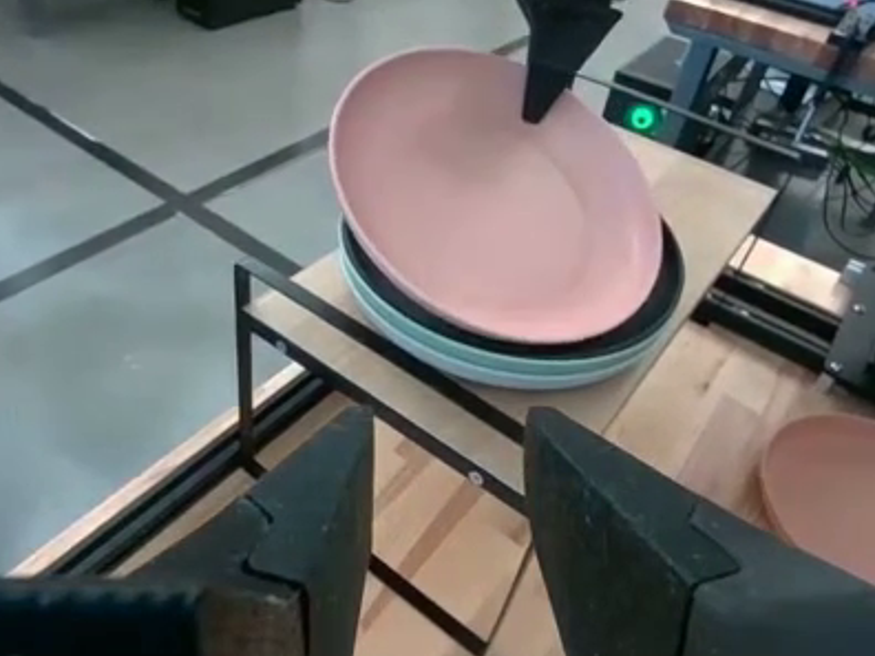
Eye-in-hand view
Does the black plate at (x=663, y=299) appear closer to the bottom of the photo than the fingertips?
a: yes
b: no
b: no
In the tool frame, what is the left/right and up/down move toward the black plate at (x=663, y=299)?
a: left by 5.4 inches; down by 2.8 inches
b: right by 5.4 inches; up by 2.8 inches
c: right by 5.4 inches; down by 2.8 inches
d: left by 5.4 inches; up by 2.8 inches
c: right by 5.4 inches; down by 2.8 inches
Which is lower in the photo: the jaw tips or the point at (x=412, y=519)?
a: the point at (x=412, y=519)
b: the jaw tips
a: the point at (x=412, y=519)
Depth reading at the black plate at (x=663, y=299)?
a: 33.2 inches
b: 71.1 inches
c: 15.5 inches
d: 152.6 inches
c: 15.5 inches
